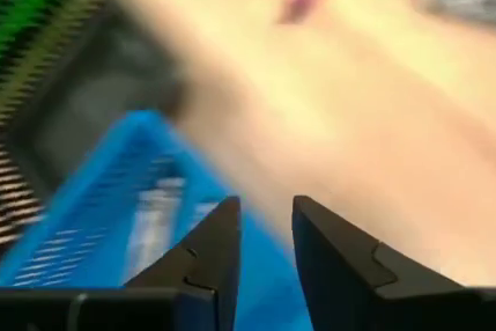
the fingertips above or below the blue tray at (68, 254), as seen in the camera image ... above
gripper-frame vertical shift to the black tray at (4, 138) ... down by 30 mm
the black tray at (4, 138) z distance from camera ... 257 mm
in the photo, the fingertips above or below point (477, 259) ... above
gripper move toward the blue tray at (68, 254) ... left by 105 mm, down by 76 mm, forward by 81 mm
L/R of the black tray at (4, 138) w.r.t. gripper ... left
